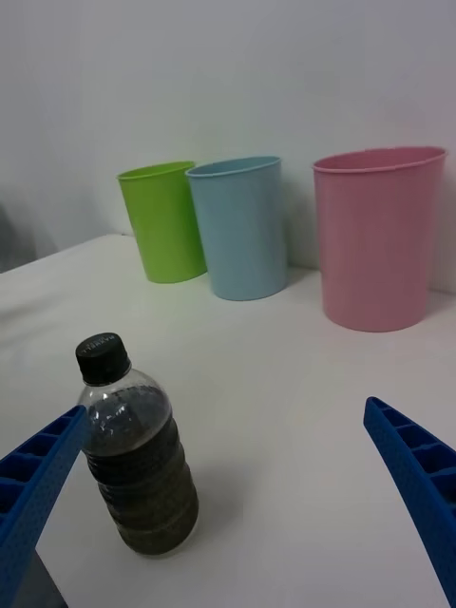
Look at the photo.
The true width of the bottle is 66 millimetres.
